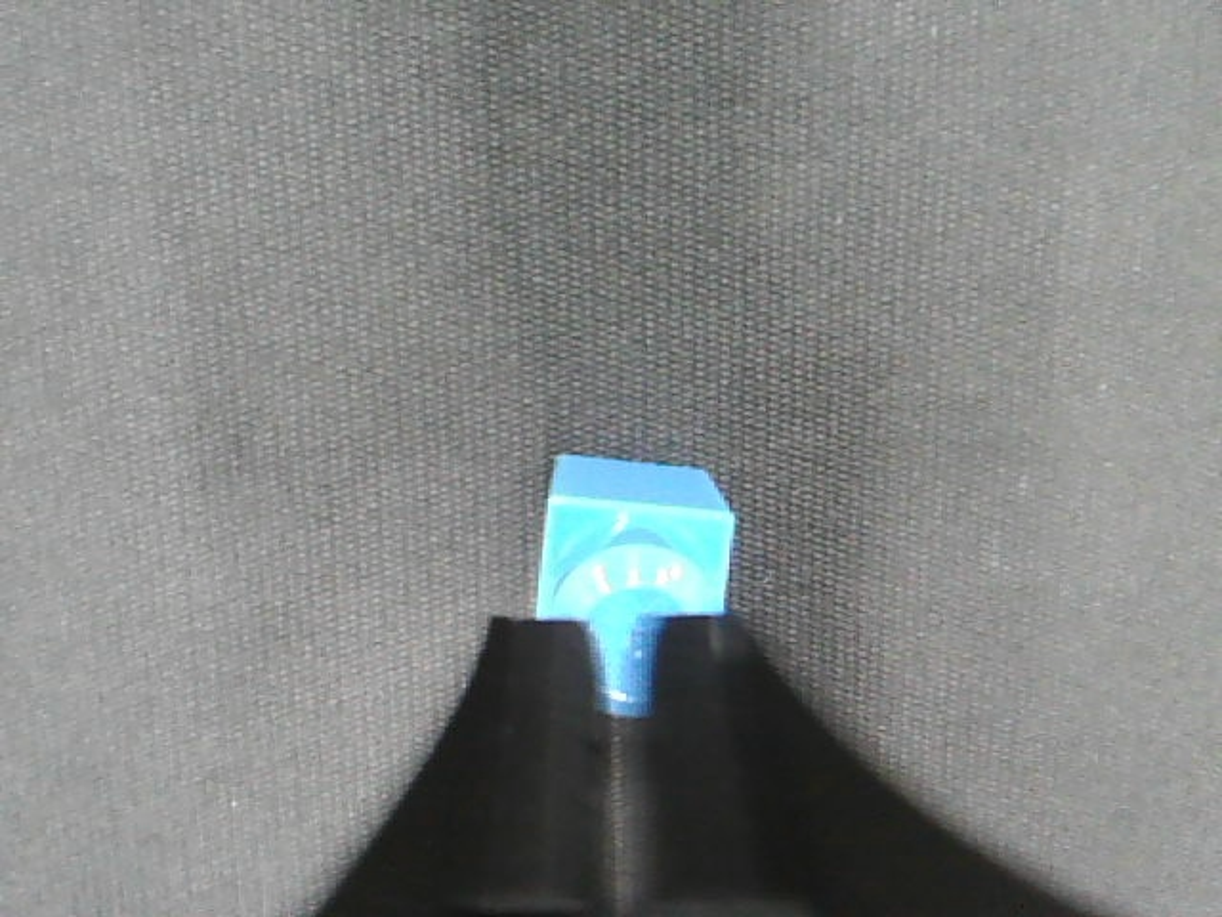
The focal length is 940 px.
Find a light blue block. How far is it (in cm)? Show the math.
Position in the image: (638, 535)
Edge pixels: (538, 578), (724, 598)
Size in pixels = √((724 − 538)² + (598 − 578)²) = 187 px
Actual size ≈ 3.0 cm
Distance from the camera = focal length × actual size ÷ size in pixels = 940 × 3.0 ÷ 187 = 15.1 cm
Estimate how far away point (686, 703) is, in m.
0.089
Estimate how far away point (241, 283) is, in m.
0.175
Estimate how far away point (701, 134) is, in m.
0.173
